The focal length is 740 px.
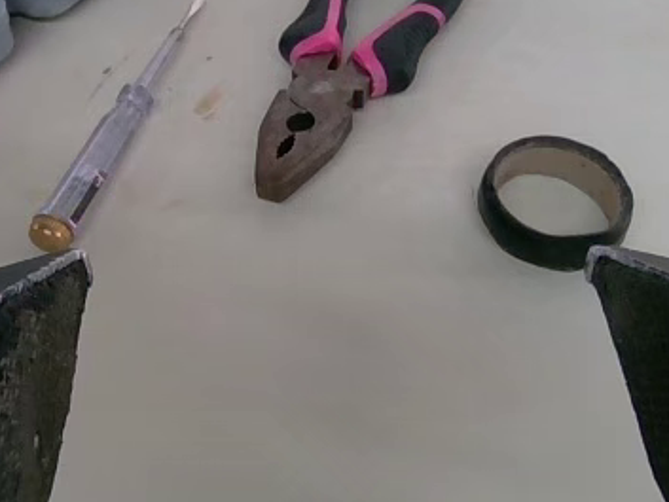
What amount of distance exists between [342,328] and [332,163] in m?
0.061

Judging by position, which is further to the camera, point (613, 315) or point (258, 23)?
point (258, 23)

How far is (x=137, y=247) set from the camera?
215mm

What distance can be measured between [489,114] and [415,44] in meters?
0.037

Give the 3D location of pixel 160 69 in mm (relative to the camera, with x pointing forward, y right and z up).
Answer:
(260, -63, 65)

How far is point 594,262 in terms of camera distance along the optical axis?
10.5 cm

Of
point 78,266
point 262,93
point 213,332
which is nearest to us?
point 78,266

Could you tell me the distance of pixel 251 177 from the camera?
0.763 feet

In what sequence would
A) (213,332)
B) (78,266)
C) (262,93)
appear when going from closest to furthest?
(78,266)
(213,332)
(262,93)

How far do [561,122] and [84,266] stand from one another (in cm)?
18.0

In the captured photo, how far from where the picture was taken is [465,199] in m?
0.225

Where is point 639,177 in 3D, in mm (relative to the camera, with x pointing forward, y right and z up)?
(222, 88, 22)

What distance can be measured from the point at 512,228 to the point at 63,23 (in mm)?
193

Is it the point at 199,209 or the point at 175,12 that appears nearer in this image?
the point at 199,209

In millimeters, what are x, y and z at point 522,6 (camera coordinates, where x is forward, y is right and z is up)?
(276, 68, 90)

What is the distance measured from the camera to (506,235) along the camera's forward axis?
0.212 metres

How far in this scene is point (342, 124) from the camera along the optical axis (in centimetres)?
23.3

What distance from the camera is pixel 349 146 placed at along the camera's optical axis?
0.240 m

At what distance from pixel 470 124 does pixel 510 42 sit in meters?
0.043

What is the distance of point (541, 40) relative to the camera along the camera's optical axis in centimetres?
26.3

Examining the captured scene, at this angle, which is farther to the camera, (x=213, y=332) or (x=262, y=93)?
(x=262, y=93)

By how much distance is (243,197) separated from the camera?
0.744 feet

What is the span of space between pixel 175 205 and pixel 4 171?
6.0 centimetres
